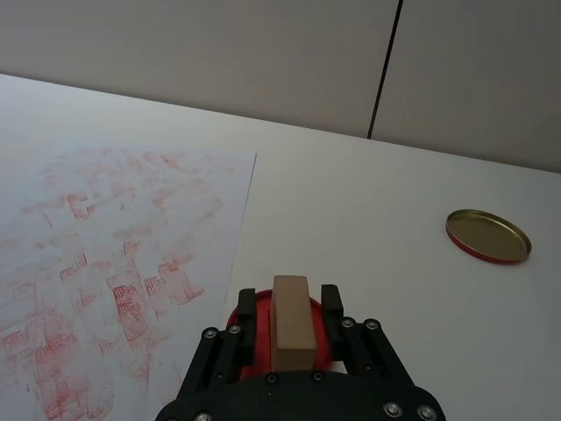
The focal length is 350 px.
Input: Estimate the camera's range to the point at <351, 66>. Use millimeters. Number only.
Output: 381
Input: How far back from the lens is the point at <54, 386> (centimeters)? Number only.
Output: 17
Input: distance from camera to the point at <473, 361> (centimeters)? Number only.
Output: 20
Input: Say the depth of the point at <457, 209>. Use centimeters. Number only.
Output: 32
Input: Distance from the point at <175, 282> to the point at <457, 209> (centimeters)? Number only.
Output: 25
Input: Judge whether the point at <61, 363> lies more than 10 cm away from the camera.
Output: Yep
